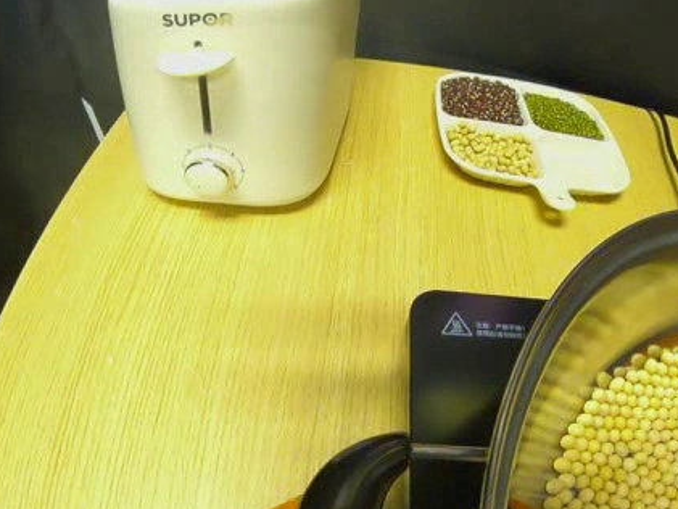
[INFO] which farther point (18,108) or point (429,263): Point (18,108)
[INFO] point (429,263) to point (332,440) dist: 13 cm
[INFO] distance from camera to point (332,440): 22 cm
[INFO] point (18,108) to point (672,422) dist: 61 cm
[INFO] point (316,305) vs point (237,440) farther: Point (316,305)
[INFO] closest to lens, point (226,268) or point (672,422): Point (672,422)
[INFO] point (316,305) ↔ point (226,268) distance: 6 cm
